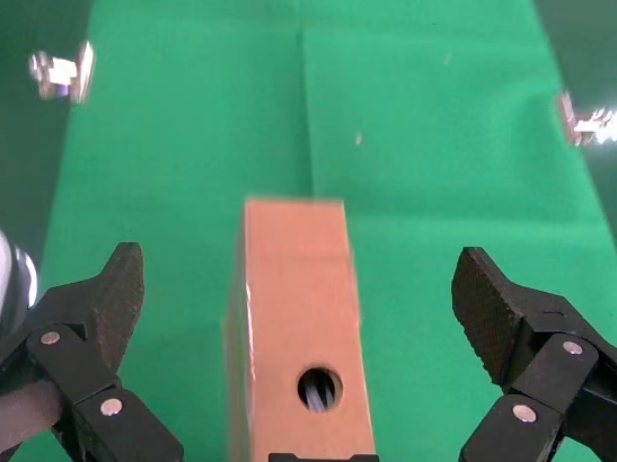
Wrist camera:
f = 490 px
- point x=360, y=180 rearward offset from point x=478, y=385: 7.6 cm
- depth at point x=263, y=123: 55.0 cm
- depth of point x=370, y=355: 45.8 cm
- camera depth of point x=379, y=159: 54.7 cm
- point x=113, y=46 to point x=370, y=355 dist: 46.1 cm
